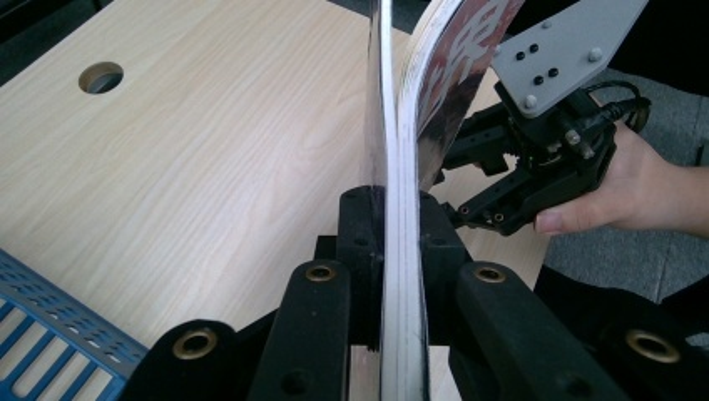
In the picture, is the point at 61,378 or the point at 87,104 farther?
the point at 87,104

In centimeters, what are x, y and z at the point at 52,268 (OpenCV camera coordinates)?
(-27.2, 6.1, 32.4)

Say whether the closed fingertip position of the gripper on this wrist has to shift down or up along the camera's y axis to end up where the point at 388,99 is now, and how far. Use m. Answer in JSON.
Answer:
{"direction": "up", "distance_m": 0.033}

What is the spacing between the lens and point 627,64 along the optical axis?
1.117 m

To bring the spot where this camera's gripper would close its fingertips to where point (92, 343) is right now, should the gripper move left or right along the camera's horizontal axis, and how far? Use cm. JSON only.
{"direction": "left", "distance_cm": 18.4}

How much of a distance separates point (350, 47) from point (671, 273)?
1.238m

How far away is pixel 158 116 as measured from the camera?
39.8 centimetres

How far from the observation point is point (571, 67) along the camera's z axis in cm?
18.3

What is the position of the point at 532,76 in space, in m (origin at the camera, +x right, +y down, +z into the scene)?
(0.096, -0.068, 0.195)

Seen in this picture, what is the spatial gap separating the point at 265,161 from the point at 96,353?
0.217m

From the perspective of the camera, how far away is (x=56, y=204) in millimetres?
350

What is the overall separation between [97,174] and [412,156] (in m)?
0.391

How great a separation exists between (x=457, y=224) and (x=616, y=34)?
0.427 ft

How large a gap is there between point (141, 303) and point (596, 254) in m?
1.233

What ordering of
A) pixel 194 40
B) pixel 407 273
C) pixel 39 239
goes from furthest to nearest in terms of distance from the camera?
pixel 194 40, pixel 39 239, pixel 407 273

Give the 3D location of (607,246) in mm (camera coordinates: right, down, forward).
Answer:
(792, 143, 1125)

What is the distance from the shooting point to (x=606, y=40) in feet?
0.572

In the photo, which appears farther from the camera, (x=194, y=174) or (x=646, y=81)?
(x=646, y=81)

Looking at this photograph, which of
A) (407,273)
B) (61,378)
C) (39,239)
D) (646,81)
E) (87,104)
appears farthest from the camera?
(646,81)

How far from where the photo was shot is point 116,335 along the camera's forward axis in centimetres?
28.4

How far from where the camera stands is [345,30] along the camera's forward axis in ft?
1.510

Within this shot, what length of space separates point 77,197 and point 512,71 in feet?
1.304

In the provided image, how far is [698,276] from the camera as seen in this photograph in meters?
1.094

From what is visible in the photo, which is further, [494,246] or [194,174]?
[194,174]

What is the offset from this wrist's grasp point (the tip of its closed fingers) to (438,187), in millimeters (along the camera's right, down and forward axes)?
(77, -21, 258)

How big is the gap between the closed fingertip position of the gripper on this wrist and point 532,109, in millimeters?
131

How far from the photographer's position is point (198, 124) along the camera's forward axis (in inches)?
15.51
